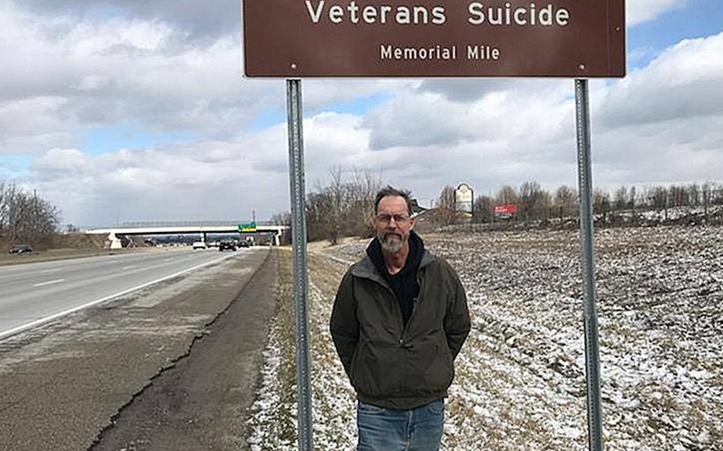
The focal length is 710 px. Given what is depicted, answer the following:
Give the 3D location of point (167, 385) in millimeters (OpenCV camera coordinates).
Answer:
(-2178, 1799, 7978)

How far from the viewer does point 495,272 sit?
22690 millimetres

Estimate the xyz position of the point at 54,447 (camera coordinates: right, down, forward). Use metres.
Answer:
(-2.42, 1.76, 5.60)

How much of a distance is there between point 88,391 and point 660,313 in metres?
8.82

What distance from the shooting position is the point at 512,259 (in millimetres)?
26301

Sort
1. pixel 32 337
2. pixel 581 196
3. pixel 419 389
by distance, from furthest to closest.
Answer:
pixel 32 337 → pixel 581 196 → pixel 419 389

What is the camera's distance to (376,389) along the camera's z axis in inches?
120

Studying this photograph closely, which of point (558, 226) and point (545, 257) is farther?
point (558, 226)

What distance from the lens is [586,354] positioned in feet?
11.8

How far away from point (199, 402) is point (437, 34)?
16.6ft

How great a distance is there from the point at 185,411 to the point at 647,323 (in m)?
7.49

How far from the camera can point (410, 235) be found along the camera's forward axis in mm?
3135

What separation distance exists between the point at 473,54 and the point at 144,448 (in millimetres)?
4065

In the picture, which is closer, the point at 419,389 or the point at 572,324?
the point at 419,389

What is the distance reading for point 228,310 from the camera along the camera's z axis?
16.0m

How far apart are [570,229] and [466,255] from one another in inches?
376

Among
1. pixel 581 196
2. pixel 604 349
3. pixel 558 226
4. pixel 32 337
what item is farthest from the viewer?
pixel 558 226

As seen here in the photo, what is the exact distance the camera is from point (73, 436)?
5911 mm

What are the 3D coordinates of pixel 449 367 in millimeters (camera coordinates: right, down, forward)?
(385, 622, 3131)

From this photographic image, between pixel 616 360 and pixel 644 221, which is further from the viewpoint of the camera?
pixel 644 221

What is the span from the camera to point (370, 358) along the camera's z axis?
3.05m

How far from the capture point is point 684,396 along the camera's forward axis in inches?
277

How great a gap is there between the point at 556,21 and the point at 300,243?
1641 millimetres
